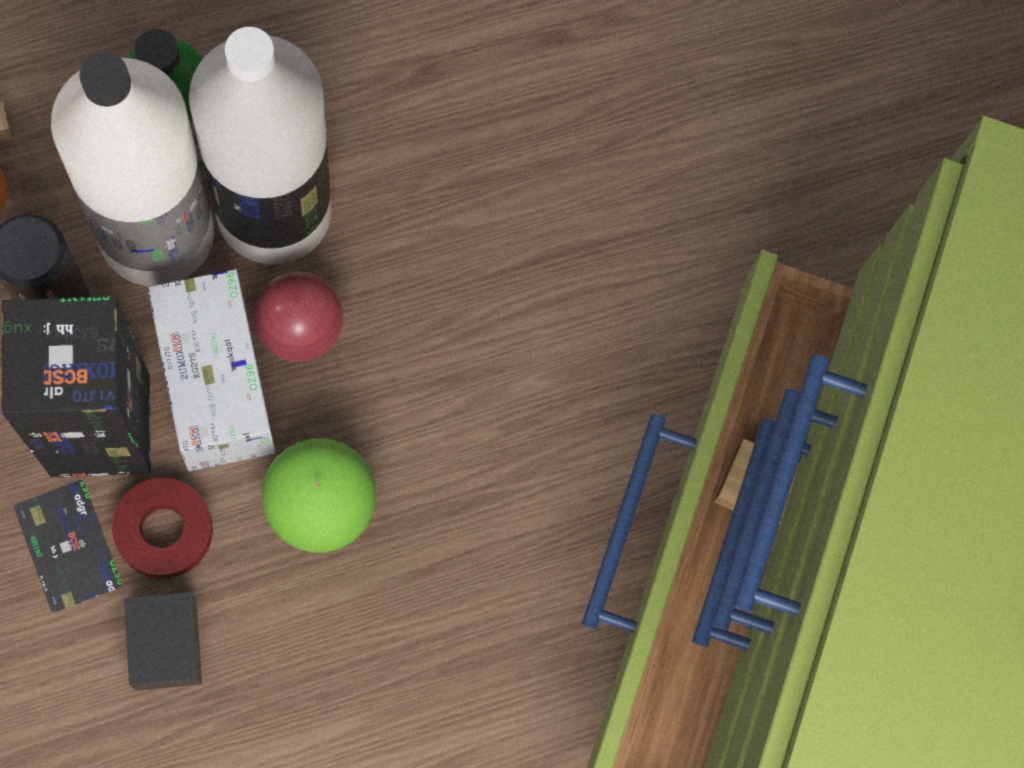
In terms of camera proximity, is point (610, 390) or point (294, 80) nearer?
point (294, 80)

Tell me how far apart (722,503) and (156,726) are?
436mm

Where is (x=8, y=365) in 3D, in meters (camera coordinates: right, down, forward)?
(-0.324, -0.012, 1.362)

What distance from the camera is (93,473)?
1.55 meters

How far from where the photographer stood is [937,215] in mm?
1212

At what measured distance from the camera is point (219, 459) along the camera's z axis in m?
1.55

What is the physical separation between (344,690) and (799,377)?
0.40 meters

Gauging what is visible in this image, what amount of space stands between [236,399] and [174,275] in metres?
0.13

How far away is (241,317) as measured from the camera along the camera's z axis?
151.8cm

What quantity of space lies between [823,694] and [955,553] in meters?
0.11

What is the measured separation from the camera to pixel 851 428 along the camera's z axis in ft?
4.00

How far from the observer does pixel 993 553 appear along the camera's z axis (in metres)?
1.15

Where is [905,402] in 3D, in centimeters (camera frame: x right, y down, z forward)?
(21.7, 1.0, 116.5)

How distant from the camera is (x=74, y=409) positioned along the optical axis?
1357mm

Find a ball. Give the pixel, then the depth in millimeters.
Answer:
[298,316], 1529 millimeters

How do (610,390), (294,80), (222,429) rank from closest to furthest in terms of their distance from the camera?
(294,80)
(222,429)
(610,390)

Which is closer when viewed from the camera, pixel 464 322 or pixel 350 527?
pixel 350 527

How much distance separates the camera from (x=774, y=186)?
1.65 metres

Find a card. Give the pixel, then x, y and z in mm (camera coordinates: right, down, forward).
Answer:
(67, 546), at (-325, 119, 1544)
